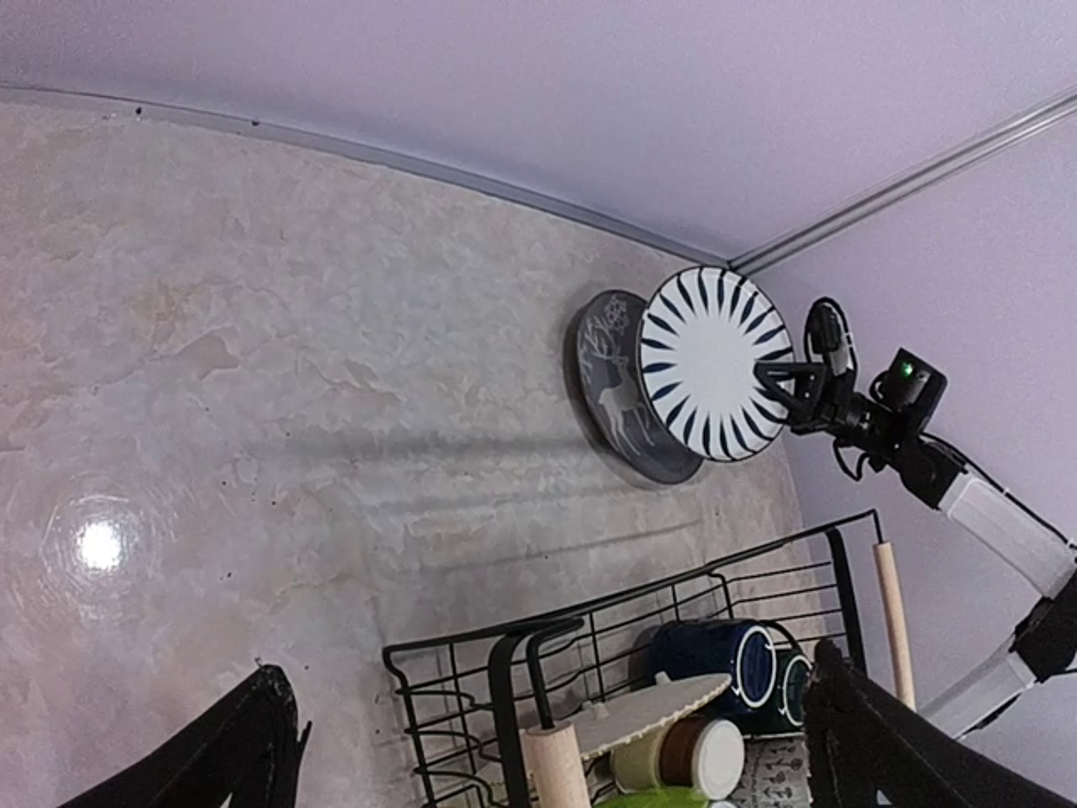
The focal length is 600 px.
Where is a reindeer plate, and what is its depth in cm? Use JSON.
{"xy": [608, 329], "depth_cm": 61.2}
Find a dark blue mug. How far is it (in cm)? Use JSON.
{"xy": [690, 648], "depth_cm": 45.4}
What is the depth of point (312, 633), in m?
0.33
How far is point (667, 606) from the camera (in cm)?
55.2
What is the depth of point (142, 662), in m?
0.26
